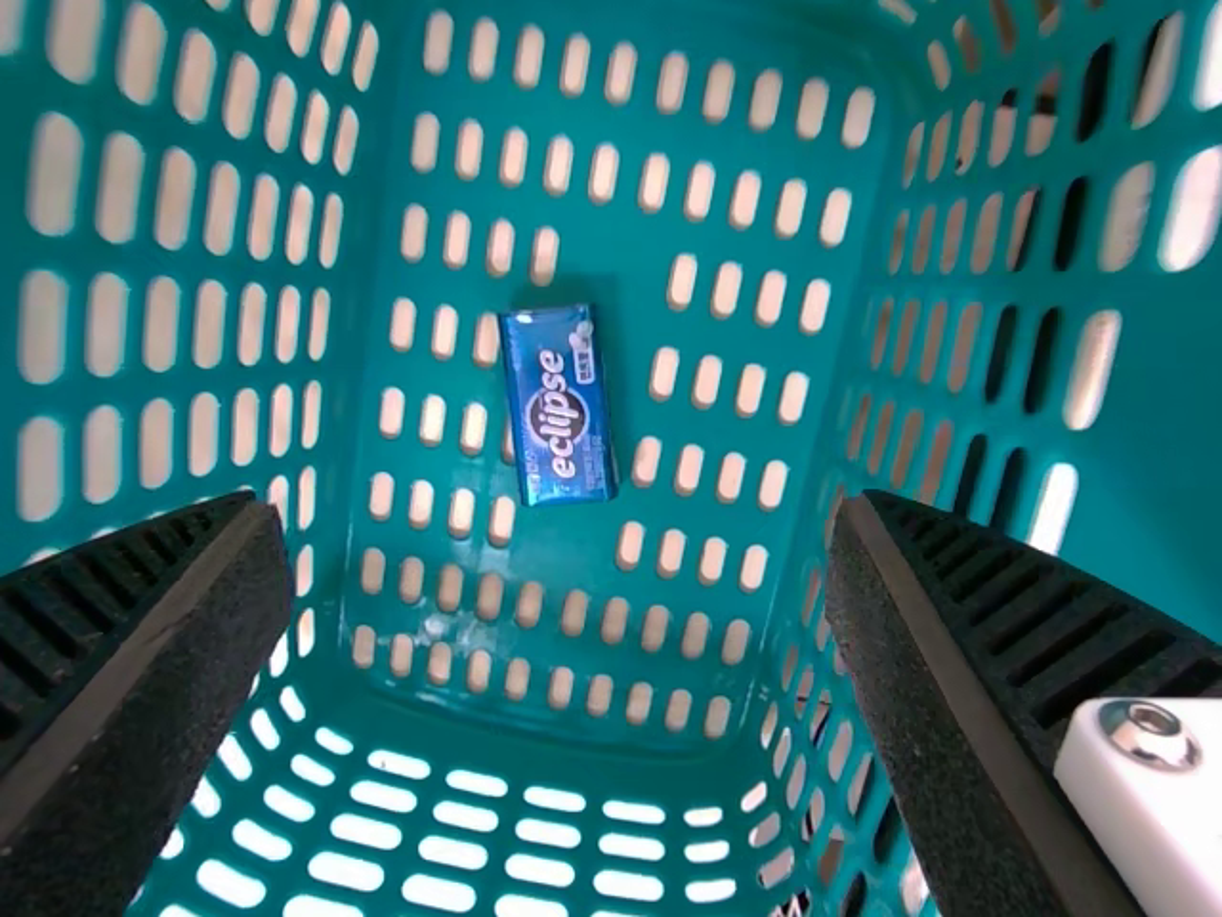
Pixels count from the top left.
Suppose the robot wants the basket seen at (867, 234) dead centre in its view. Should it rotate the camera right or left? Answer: right
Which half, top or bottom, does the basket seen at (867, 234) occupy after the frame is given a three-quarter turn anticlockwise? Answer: bottom
